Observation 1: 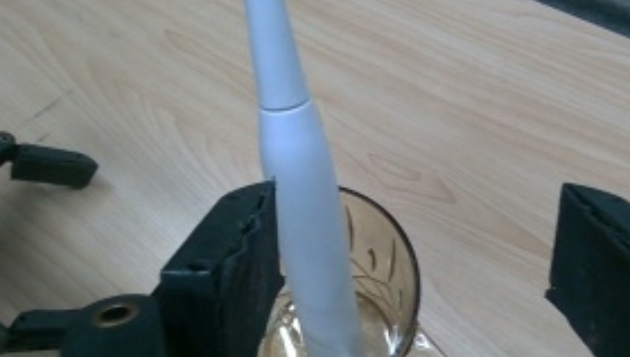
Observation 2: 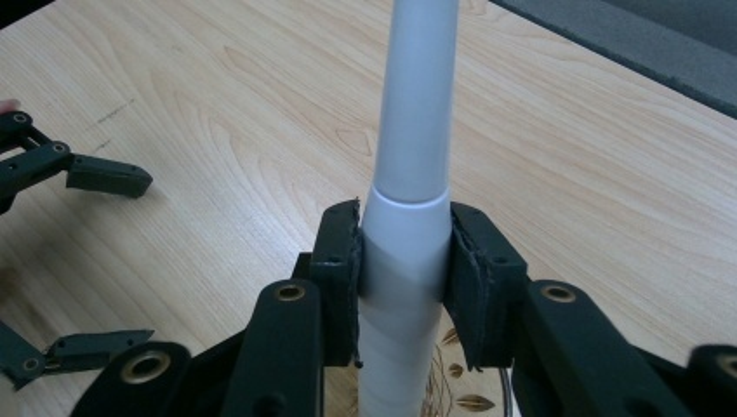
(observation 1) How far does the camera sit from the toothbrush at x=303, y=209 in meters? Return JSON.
{"result_m": 0.158}
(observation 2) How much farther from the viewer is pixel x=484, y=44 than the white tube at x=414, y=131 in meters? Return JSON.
{"result_m": 0.221}
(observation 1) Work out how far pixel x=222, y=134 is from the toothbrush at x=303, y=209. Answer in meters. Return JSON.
{"result_m": 0.180}
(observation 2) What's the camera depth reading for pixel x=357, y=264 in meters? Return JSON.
{"result_m": 0.082}
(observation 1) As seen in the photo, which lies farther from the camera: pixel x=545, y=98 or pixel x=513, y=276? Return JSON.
{"result": "pixel x=545, y=98"}
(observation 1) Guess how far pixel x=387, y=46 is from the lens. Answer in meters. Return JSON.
{"result_m": 0.353}
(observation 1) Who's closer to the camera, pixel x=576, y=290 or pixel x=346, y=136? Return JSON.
{"result": "pixel x=576, y=290"}
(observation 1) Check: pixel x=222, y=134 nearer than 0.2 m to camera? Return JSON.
{"result": false}
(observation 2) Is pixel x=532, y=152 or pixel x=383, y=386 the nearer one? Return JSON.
{"result": "pixel x=383, y=386"}
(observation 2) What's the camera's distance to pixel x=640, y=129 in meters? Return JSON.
{"result_m": 0.262}
